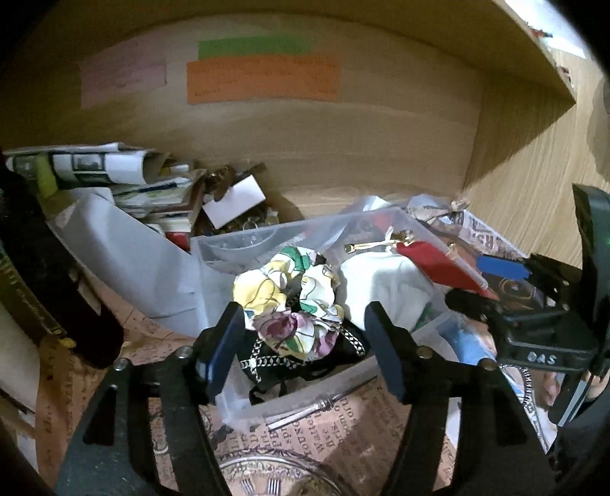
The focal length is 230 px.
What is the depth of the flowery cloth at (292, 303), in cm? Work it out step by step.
Real size ≈ 7.5 cm
Opposite edges: (268, 262), (324, 356)
Apparent size = sqrt((324 - 268)^2 + (356 - 262)^2) = 109 px
Depth = focal length * real size / apparent size = 230 * 7.5 / 109 = 15.8 cm
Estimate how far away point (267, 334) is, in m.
0.130
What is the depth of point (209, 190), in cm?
26.4
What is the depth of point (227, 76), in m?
0.229
